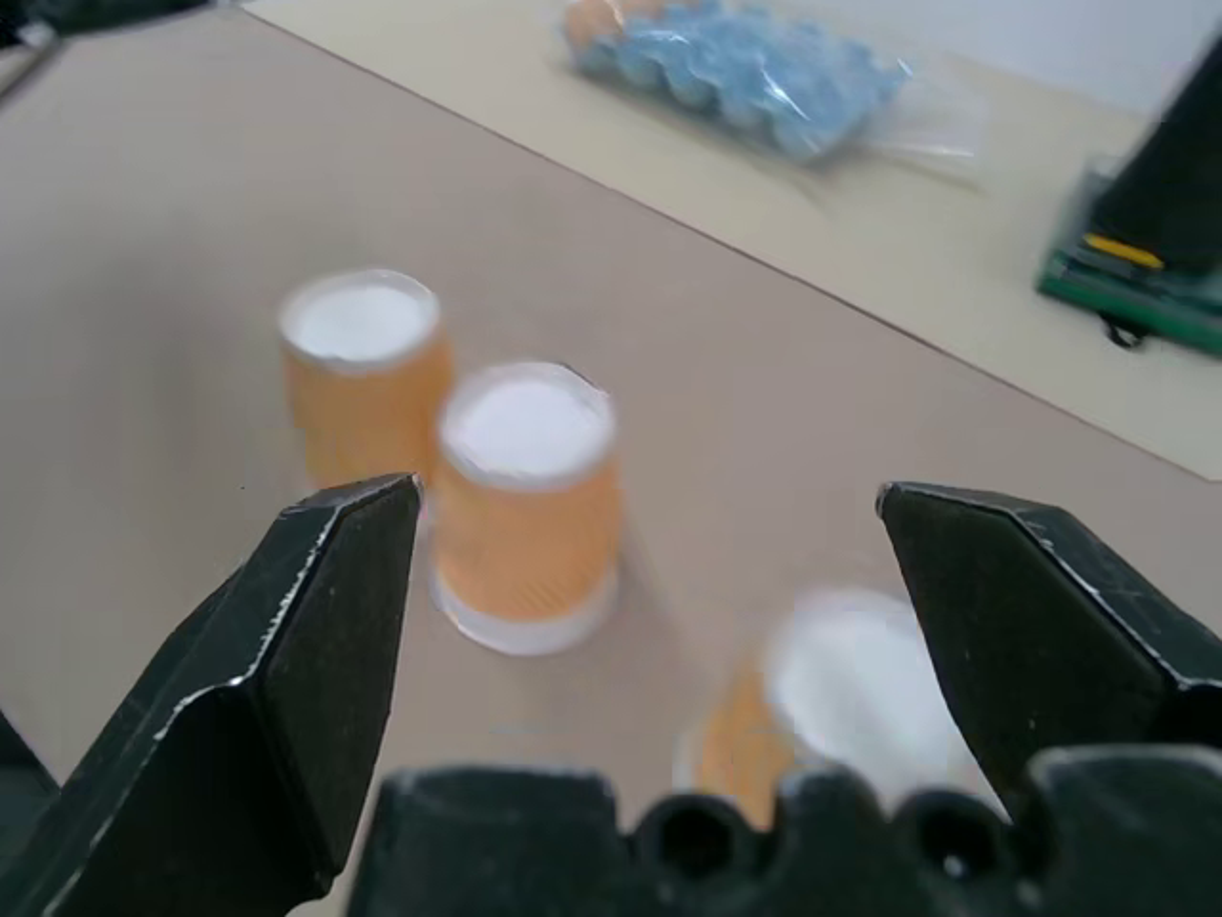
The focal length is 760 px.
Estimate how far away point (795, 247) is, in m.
0.44
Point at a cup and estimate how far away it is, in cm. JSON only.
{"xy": [363, 335], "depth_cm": 24.7}
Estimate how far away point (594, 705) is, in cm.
24.6
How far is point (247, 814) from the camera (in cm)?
6.0
